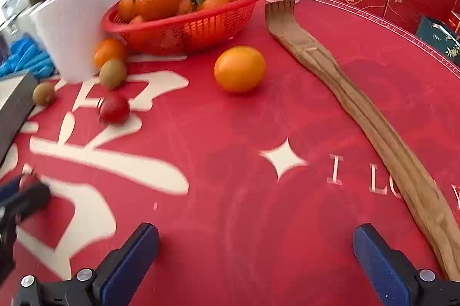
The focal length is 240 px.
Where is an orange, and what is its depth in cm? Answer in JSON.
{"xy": [240, 68], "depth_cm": 14.6}
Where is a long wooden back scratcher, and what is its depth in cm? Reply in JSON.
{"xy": [367, 125], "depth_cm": 14.3}
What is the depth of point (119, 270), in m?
0.069
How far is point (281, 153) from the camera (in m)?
0.140
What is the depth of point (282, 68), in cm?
18.5
